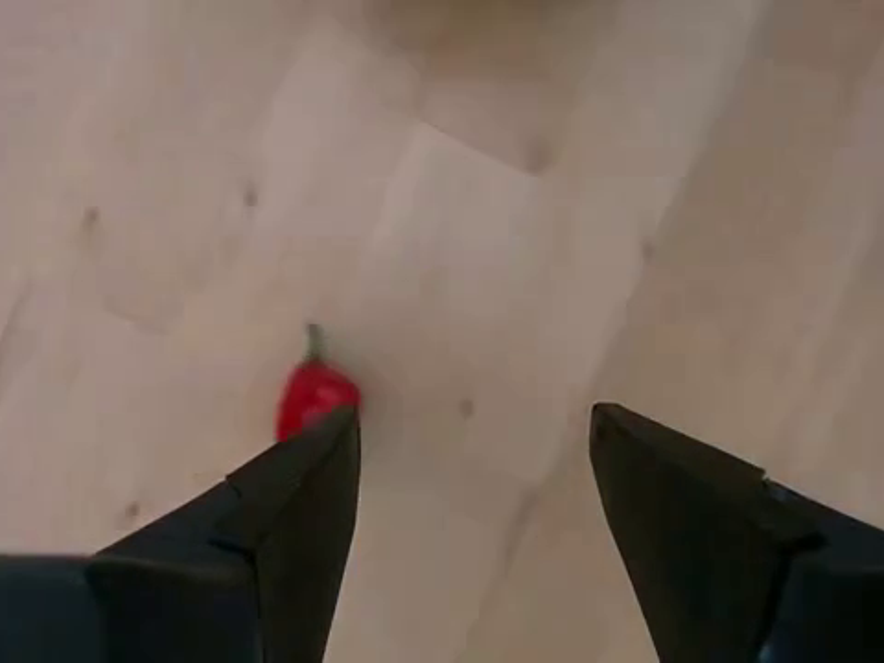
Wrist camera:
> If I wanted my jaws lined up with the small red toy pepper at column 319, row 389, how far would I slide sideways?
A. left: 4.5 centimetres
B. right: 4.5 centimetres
A. left: 4.5 centimetres
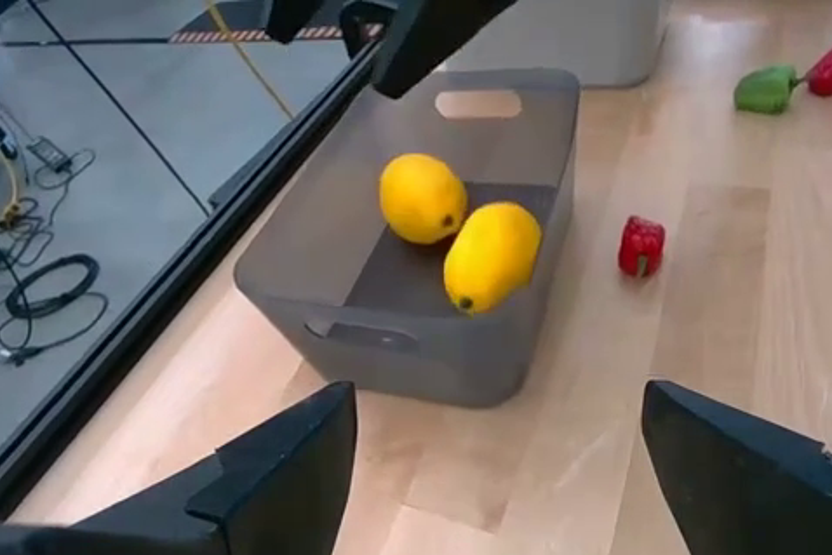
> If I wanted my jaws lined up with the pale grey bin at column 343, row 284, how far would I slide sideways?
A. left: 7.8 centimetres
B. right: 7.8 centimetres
A. left: 7.8 centimetres
